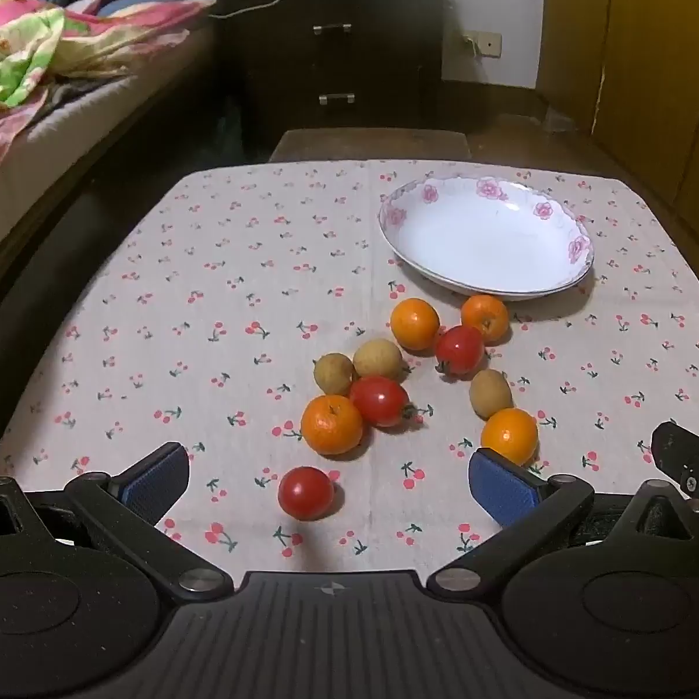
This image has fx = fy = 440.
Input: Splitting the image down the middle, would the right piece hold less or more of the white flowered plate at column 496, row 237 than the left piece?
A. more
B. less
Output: A.
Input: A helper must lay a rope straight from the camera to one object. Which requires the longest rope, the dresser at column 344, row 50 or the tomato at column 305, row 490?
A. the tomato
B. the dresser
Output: B.
